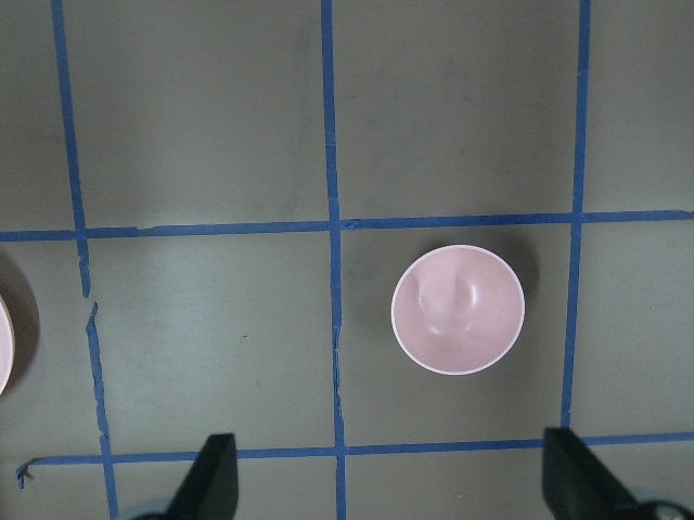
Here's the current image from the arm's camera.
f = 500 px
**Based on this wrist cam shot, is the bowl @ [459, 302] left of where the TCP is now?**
nope

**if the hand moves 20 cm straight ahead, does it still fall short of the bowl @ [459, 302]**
yep

